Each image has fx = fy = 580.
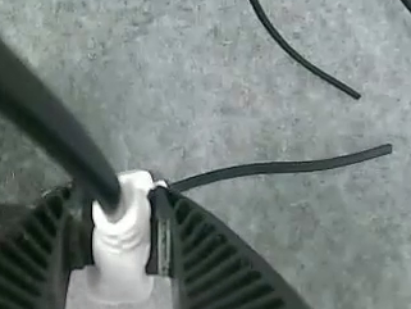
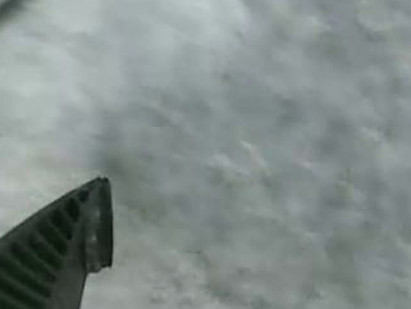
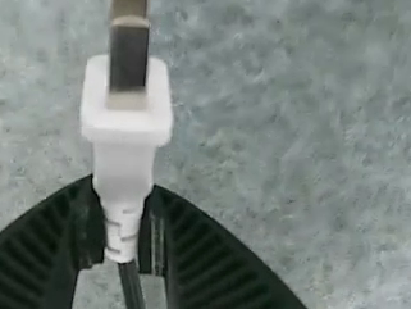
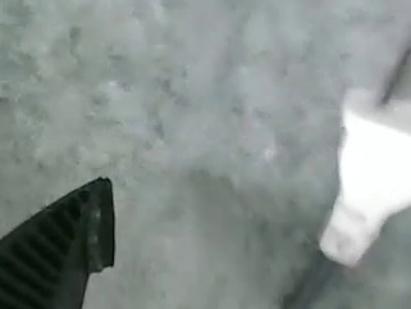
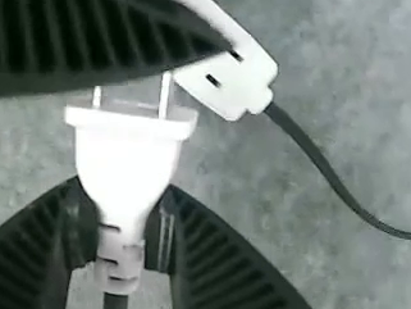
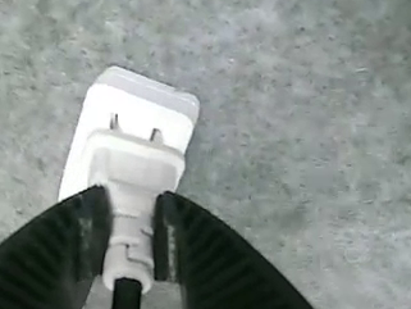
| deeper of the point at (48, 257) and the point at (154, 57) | point at (154, 57) |
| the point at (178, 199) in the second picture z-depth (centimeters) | 13.2 |
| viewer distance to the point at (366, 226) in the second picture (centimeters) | 14.3 |
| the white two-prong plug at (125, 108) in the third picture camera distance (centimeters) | 10.2 |
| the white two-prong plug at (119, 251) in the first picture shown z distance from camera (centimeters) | 11.8 |
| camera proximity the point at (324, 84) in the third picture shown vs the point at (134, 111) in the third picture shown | point at (134, 111) in the third picture shown |
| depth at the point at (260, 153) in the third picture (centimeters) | 19.5 |
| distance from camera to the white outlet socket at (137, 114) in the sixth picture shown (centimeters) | 15.5 |
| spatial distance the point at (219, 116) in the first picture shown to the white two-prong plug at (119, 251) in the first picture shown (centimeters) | 17.5 |
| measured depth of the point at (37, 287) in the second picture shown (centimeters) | 9.5 |
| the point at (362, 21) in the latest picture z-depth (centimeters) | 15.1 |
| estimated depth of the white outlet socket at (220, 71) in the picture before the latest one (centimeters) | 20.3 |
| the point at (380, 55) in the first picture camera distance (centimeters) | 31.5 |
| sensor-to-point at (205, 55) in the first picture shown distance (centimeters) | 28.3 |
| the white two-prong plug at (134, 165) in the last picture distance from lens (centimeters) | 14.6 |
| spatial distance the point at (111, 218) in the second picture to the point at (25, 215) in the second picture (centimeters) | 1.9 |
